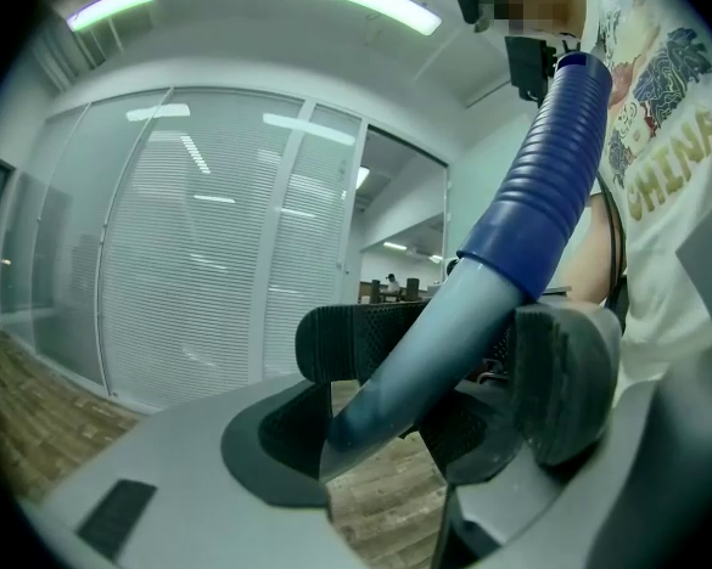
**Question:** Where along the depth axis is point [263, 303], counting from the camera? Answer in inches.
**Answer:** Approx. 42.2 inches.

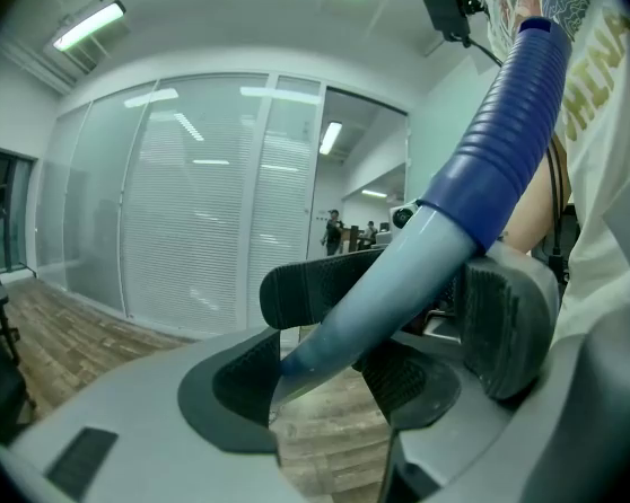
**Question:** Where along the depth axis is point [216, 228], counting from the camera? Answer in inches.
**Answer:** Approx. 49.0 inches.

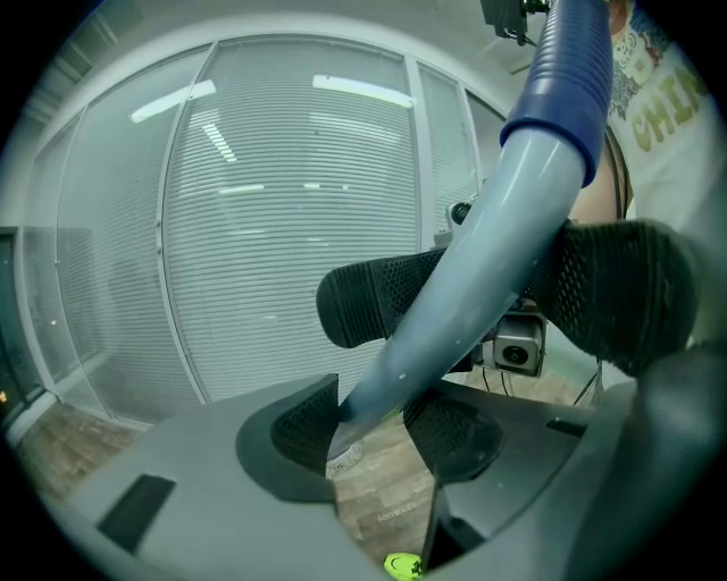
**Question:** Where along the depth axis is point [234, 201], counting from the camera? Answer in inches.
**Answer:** Approx. 22.1 inches.

